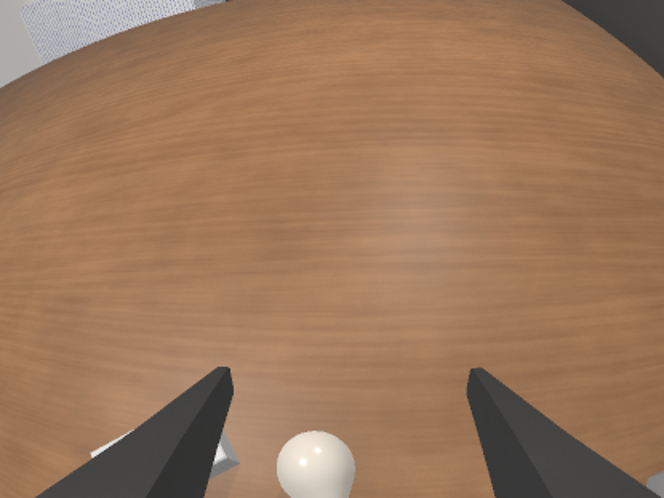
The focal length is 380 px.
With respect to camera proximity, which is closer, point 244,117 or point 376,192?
point 376,192

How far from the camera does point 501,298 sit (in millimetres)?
187

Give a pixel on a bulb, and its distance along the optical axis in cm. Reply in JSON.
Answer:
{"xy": [319, 481], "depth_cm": 11.7}

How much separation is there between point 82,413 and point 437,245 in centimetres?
23.1

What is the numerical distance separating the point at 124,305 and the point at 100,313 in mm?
20

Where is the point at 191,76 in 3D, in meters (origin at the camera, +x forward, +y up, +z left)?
(0.438, 0.226, 0.185)

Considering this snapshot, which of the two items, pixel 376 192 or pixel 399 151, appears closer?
pixel 376 192

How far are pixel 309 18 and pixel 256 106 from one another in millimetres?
303

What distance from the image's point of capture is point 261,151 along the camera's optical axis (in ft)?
0.973

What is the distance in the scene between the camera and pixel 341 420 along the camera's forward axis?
15.8cm

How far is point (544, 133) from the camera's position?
0.910 feet

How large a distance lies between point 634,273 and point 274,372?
22.2 centimetres

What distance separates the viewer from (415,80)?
35.0 cm

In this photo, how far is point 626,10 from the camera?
0.407m

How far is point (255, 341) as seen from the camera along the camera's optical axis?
0.189m

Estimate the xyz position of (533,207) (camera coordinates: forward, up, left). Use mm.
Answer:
(225, 29, -133)

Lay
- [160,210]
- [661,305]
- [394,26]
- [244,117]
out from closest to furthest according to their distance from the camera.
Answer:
[661,305]
[160,210]
[244,117]
[394,26]

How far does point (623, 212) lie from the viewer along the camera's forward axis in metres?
0.214
